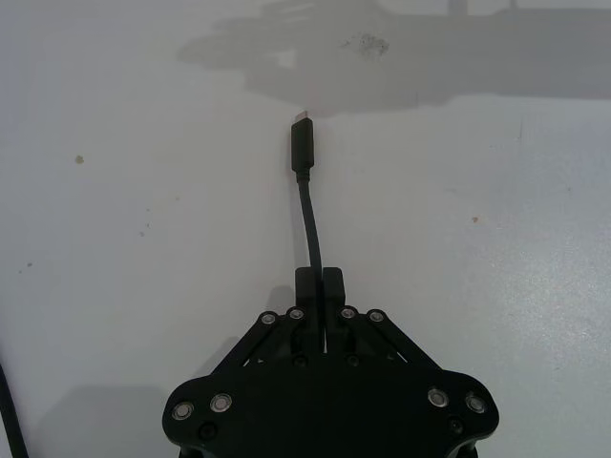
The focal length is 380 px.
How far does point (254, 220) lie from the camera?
0.659 feet

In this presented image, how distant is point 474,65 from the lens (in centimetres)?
21.7

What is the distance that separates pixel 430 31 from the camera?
0.748 ft

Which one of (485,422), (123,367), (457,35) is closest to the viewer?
(485,422)

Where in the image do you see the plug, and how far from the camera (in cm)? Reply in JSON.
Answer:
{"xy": [302, 149], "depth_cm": 19.6}

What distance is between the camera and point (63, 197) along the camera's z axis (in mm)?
219

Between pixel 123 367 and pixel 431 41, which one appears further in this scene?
pixel 431 41

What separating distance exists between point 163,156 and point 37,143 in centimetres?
8.6

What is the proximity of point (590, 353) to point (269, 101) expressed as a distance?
20.5 centimetres

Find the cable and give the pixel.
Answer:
(308, 204)

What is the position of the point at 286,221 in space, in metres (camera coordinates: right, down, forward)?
(-0.009, -0.005, 0.199)

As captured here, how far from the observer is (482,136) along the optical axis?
202 millimetres

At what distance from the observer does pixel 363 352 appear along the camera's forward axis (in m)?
0.140

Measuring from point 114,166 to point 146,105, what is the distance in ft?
0.145

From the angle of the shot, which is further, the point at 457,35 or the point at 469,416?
the point at 457,35

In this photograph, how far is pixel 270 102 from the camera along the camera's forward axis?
0.733 ft

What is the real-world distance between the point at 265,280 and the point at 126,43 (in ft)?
0.630

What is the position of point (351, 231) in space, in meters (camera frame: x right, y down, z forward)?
(0.024, 0.000, 0.193)

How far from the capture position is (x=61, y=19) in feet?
0.871
